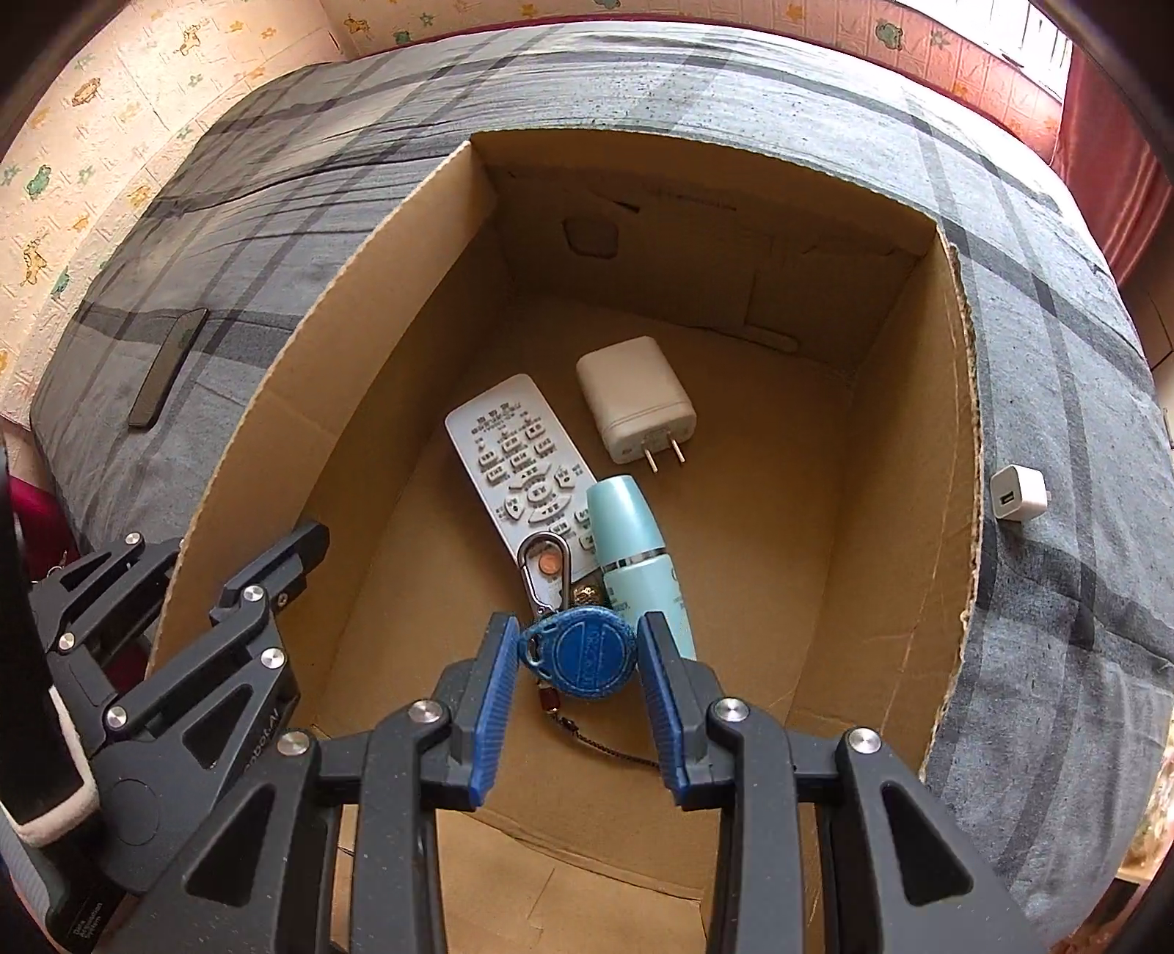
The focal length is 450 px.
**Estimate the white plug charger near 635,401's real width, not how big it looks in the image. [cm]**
about 4.3 cm

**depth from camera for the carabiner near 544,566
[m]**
about 0.182 m

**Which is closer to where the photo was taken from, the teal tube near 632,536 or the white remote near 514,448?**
the teal tube

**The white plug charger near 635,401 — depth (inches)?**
about 7.5 in

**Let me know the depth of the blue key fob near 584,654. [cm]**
about 11.2 cm

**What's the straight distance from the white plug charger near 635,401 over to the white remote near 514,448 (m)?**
about 0.057 m

